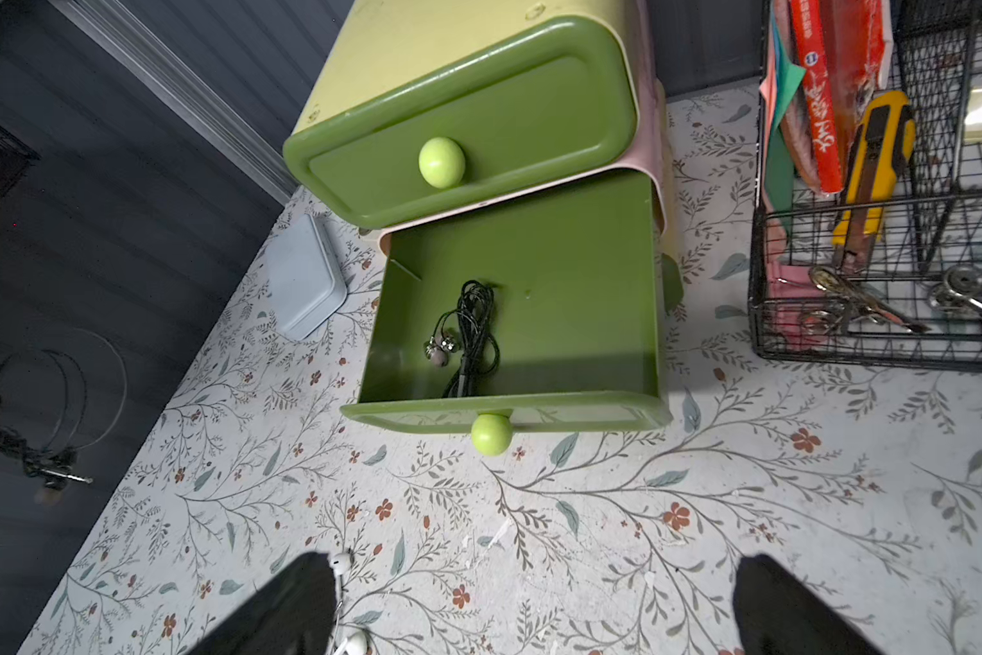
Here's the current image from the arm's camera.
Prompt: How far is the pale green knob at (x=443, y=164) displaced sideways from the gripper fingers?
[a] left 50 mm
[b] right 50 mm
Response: [a]

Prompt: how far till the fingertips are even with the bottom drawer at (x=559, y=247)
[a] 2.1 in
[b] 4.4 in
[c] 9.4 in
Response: [c]

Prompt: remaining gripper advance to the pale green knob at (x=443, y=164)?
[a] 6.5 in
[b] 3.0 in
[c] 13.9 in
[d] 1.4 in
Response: [a]

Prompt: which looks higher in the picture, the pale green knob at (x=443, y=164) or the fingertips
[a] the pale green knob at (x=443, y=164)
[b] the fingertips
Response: [a]

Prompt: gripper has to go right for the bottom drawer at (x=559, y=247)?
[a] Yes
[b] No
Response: [a]

